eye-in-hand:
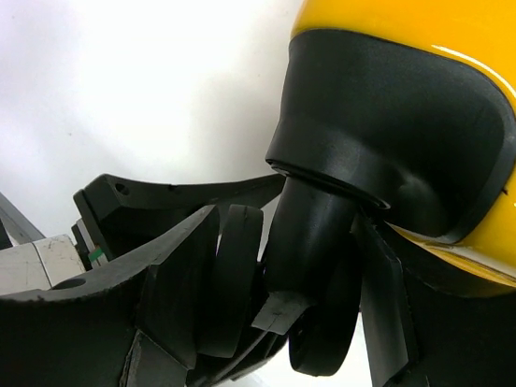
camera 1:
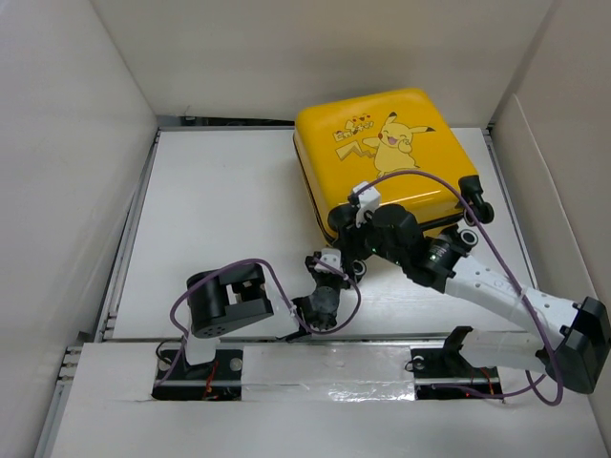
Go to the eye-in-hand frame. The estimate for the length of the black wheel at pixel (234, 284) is 5.2 centimetres.
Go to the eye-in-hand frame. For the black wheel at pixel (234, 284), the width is 1.4 centimetres.
